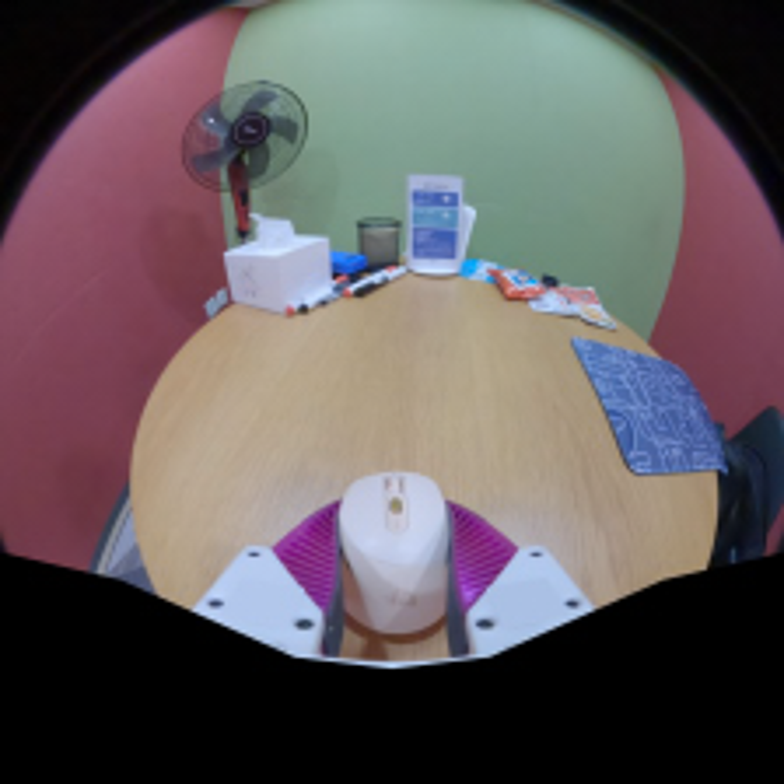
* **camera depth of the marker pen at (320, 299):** 44.1 cm
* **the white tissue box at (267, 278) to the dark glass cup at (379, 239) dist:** 23.6 cm
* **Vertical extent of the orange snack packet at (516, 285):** 3.2 cm
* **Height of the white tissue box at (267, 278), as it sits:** 9.3 cm
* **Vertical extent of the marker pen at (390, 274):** 1.5 cm
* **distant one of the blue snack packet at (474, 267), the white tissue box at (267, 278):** the blue snack packet
